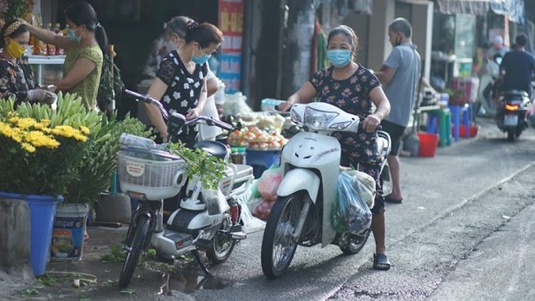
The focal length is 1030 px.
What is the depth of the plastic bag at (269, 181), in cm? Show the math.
Edges: (275, 166), (264, 199)
Real size: about 26.5 cm
Size in pixels = sqrt((275 - 264)^2 + (199 - 166)^2) = 35 px
Depth = focal length * real size / size in pixels = 1030 * 26.5 / 35 = 779.9 cm
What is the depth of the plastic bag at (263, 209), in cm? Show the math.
Edges: (248, 203), (274, 203)
Real size: about 19.8 cm
Size in pixels = 274 - 248 = 26 px
Depth = focal length * real size / size in pixels = 1030 * 19.8 / 26 = 784.4 cm
